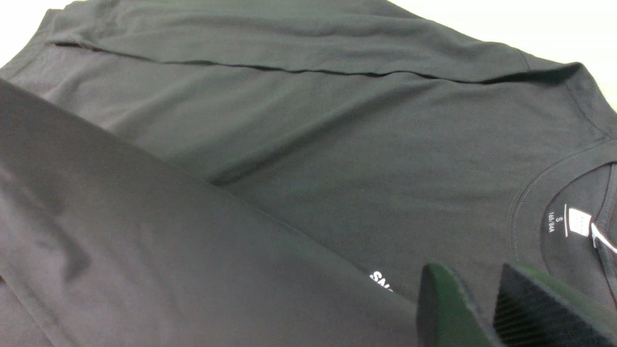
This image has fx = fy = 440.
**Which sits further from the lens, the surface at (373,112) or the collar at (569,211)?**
surface at (373,112)

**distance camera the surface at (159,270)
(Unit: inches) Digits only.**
14.0

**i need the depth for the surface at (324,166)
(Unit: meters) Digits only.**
0.409

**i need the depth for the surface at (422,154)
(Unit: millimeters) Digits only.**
407

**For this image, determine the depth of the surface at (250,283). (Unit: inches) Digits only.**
13.5

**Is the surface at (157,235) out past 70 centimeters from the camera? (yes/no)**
no

